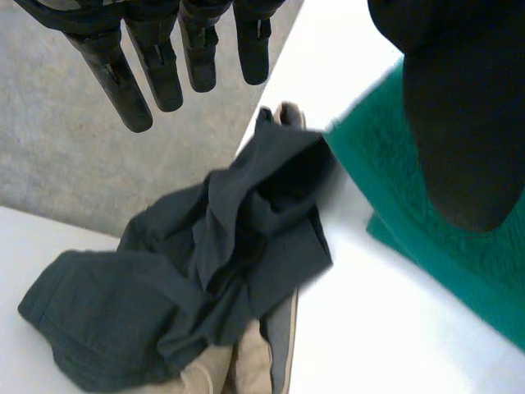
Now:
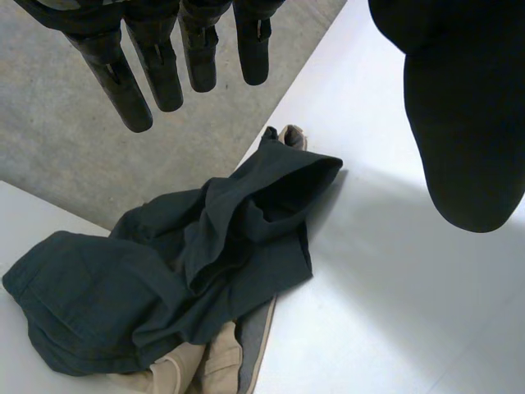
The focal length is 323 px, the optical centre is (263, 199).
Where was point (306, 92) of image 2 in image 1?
[295, 63]
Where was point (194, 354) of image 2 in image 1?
[223, 356]
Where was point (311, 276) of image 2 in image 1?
[330, 263]
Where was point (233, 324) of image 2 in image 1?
[257, 322]
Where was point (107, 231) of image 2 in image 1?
[116, 241]
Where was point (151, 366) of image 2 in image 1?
[182, 373]
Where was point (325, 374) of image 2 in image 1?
[361, 369]
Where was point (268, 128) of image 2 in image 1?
[262, 109]
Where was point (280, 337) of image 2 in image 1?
[308, 331]
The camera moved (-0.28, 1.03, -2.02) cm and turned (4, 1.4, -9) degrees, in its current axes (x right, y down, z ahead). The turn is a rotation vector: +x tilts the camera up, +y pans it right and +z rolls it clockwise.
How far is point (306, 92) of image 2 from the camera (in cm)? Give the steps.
In image 1: (295, 63)
Lens distortion: small
Without the rotation = (295, 63) rotated by (-4, -1.4, 9) degrees = (305, 95)
Shift in y = 95 - 92 = 3 px, too small to triangulate
Depth by eye ≈ 52.1 cm
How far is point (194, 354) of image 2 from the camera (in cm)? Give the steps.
In image 1: (223, 356)
Lens distortion: small
Without the rotation = (223, 356) rotated by (-4, -1.4, 9) degrees = (186, 376)
Shift in y = 376 - 354 = 22 px
Pixels from centre = 376 - 199 = 177 px
Depth = (focal length × move down - pixels from centre × move ahead) / shift = (323 × 1.03 - 177 × (-2.02)) / 22 = (332.69 - (-357.54)) / 22 = 690.23 / 22 = 31.4 cm
